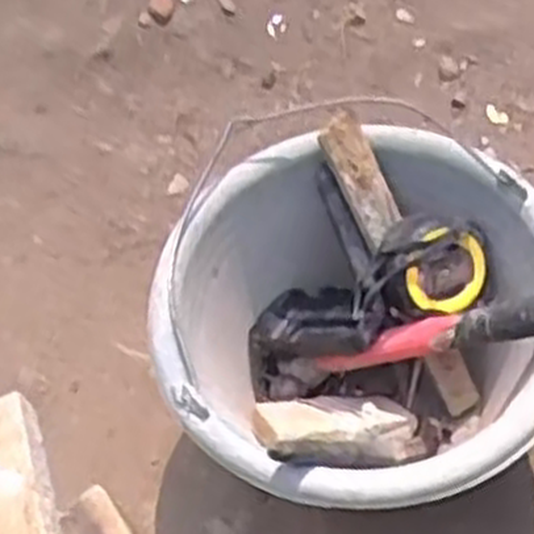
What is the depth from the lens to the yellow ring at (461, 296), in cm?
65.2
